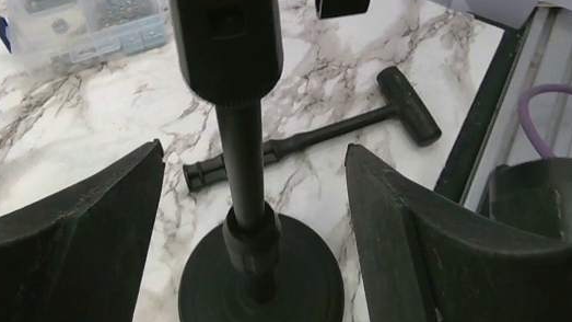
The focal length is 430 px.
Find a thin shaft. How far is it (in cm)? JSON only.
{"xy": [238, 123], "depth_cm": 10.5}
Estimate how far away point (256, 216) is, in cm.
15.5
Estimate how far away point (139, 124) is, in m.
0.366
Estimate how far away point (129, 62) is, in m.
0.404
